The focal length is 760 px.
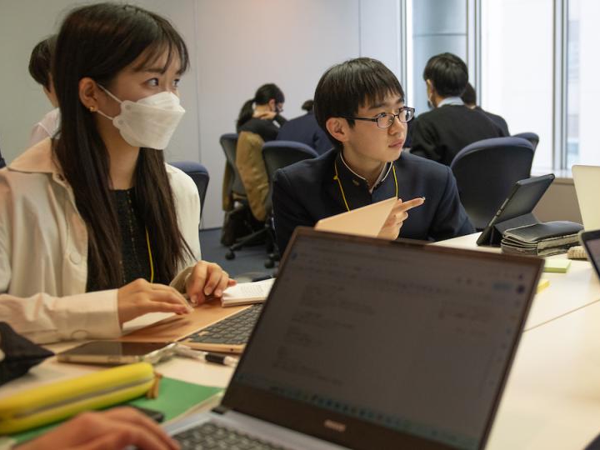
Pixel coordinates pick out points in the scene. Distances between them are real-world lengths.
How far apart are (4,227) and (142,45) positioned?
1.71 ft

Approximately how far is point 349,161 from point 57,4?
454 cm

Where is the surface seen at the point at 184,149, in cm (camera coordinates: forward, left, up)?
(704, 108, 71)

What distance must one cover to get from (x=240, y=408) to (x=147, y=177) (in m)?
0.98

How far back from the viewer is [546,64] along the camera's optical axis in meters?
6.32

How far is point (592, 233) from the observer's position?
45.8 inches

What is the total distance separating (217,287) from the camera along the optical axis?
174cm

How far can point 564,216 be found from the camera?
5563mm

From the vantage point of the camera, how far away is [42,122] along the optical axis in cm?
369

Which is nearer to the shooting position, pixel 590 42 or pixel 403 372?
pixel 403 372

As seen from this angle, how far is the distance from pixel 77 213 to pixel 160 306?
393 mm

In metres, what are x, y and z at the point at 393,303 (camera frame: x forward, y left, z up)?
(0.95, -0.12, -0.10)

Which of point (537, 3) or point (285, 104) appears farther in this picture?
point (285, 104)

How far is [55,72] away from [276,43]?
595 cm

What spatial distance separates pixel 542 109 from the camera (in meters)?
6.43

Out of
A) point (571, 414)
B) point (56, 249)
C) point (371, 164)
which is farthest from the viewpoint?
point (371, 164)

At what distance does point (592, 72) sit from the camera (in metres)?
5.92

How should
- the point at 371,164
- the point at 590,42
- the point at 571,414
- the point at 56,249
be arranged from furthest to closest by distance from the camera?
the point at 590,42 → the point at 371,164 → the point at 56,249 → the point at 571,414

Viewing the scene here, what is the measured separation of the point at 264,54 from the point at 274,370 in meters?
6.73

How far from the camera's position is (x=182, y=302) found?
1.45 m

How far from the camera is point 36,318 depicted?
1400 millimetres

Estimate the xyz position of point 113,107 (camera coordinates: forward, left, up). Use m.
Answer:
(1.78, 0.44, 0.28)

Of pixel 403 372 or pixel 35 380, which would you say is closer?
pixel 403 372
